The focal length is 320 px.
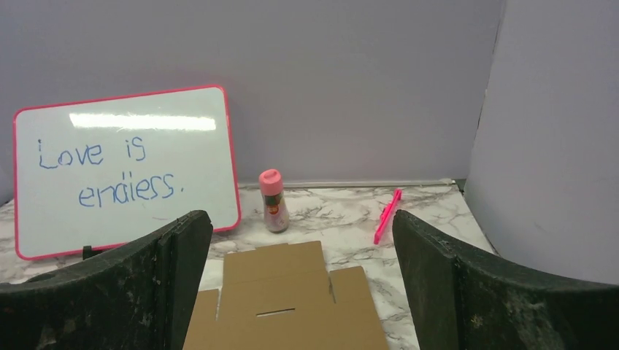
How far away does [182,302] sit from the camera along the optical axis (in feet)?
0.382

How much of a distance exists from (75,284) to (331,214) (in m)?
0.622

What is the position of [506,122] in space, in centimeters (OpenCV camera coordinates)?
(35.6, -9.9, 57.4)

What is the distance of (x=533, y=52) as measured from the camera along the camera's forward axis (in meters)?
0.486

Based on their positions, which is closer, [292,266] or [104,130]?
[292,266]

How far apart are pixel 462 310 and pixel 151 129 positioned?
0.669m

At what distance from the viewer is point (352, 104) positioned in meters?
0.680

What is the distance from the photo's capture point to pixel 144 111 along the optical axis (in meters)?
0.634

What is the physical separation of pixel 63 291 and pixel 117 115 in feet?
2.222

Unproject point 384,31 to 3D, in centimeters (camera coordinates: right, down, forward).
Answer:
(13.8, -27.5, 59.7)

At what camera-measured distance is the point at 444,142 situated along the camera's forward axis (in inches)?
28.22

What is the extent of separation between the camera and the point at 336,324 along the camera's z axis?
460mm

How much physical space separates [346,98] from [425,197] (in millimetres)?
281

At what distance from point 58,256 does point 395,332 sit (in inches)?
24.22

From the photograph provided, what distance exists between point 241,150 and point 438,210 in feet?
1.524

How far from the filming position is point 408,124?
69.8cm

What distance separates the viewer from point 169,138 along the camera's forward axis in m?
0.630

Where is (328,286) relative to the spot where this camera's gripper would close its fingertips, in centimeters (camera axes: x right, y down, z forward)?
(3.2, 16.1, 36.7)

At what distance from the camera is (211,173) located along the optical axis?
625mm

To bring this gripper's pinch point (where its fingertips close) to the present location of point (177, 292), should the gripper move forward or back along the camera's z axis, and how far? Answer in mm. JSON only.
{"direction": "back", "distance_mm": 37}

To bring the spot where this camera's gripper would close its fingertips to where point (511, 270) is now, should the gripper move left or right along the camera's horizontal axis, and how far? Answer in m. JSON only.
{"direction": "right", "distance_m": 0.054}

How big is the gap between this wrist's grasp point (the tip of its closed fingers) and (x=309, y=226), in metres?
0.507

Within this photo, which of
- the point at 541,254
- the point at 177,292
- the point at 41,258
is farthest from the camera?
the point at 41,258

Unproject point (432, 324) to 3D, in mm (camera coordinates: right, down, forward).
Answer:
(39, 47, 100)

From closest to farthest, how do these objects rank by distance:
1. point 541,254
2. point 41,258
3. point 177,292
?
point 177,292
point 541,254
point 41,258

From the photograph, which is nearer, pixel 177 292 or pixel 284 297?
pixel 177 292

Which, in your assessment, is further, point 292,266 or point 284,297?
point 292,266
